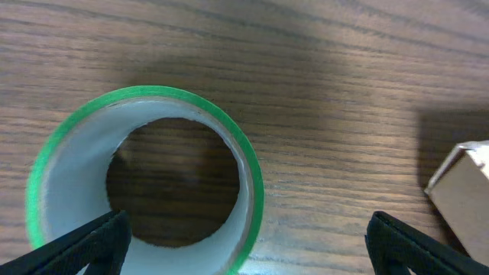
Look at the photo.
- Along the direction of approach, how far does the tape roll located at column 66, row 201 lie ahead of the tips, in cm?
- 0.9 centimeters
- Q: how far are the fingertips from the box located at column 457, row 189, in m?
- 0.127 meters
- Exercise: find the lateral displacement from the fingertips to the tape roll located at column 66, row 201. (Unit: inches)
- left: 2.9 inches
